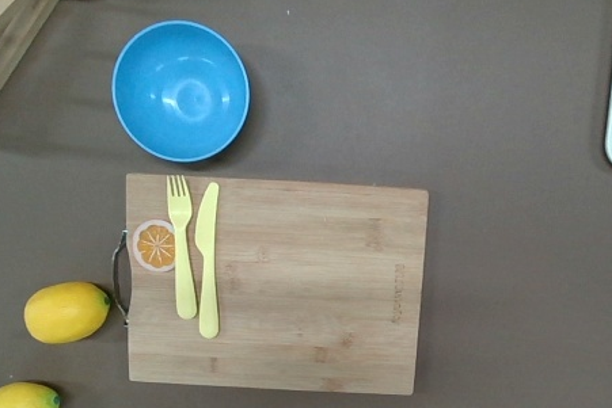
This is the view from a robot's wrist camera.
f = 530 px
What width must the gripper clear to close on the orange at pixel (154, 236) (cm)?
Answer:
4.5
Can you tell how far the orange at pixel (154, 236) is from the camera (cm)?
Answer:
57.6
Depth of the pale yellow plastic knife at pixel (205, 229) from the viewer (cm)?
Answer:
57.6
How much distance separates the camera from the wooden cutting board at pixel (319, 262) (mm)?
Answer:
587
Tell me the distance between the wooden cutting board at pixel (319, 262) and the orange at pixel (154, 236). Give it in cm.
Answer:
18.4
